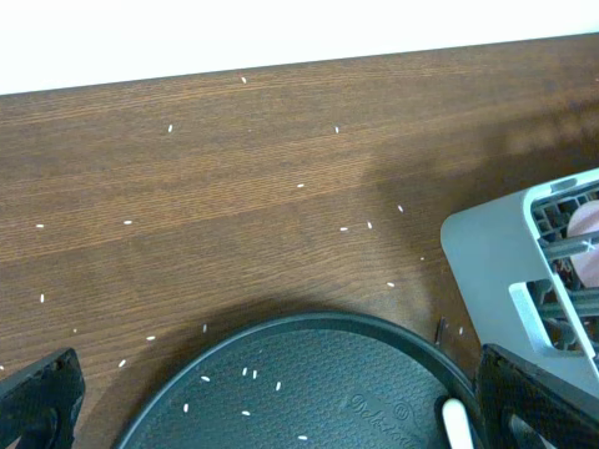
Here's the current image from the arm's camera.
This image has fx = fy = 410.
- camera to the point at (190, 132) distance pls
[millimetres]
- It's about 380 millimetres away.
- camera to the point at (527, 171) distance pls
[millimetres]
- It's about 481 millimetres away.
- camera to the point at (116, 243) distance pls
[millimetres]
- It's about 336 millimetres away.
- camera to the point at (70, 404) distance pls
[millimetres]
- It's about 89 millimetres away.
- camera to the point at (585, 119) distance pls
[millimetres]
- It's about 533 millimetres away.
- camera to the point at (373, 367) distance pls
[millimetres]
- It's about 362 millimetres away.
